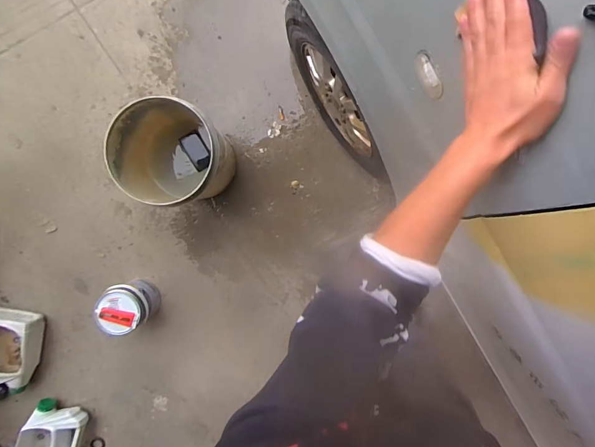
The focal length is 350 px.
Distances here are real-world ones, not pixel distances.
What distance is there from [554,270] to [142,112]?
1.08m

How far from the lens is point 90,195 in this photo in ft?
4.53

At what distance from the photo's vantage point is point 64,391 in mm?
1450

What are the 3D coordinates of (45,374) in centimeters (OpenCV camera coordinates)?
(-95.4, 57.6, 147.1)

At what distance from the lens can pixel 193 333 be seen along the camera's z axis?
4.826 ft

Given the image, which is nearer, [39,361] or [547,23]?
[547,23]

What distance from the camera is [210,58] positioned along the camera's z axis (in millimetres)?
1345

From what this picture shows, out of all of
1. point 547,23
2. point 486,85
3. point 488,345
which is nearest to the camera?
point 547,23

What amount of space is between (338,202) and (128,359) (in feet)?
3.34

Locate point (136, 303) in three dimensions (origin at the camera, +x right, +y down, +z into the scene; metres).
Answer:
(-0.550, 0.275, 1.294)

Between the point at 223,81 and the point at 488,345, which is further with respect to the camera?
the point at 223,81

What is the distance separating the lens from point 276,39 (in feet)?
4.27

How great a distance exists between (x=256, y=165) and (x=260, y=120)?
173 mm

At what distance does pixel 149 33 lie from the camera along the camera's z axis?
136.6cm

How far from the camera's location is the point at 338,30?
617 millimetres

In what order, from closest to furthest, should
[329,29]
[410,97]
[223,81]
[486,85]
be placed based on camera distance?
1. [486,85]
2. [410,97]
3. [329,29]
4. [223,81]

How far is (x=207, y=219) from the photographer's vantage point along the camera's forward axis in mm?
1399

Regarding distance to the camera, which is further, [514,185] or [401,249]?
[514,185]

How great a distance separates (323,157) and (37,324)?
1.21m

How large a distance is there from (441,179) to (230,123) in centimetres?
114.1

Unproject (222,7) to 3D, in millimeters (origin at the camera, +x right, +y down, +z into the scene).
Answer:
(-280, -830, 1362)

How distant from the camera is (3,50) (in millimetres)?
1366

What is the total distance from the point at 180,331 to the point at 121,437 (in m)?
0.47
